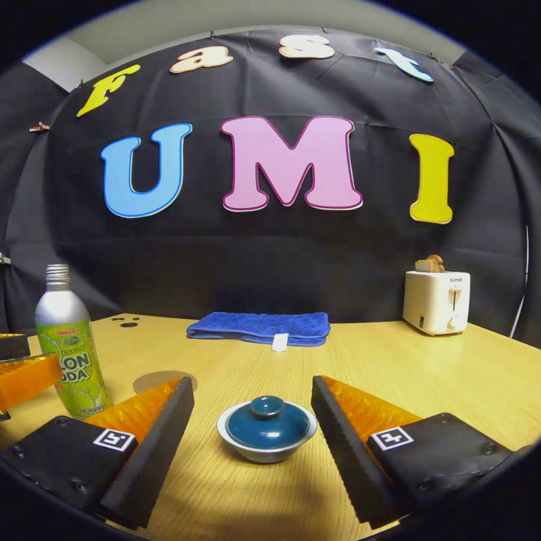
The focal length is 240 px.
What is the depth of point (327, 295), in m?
0.708
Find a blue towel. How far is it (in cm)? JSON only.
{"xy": [252, 327], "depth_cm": 62.7}
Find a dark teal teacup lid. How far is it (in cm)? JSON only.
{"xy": [266, 423], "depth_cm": 15.6}
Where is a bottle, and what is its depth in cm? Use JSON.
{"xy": [61, 318], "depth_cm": 17.4}
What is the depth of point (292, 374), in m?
0.380
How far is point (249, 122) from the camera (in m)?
0.587
